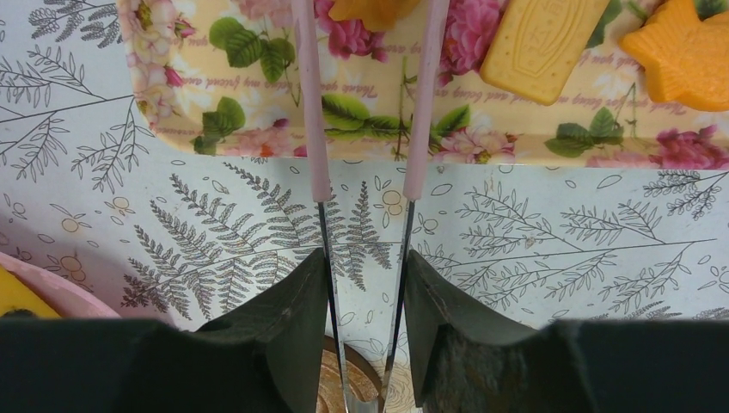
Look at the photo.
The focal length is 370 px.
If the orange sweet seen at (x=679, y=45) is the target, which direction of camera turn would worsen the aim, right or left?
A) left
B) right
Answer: A) left
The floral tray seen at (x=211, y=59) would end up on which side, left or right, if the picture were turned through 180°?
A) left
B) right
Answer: B) right
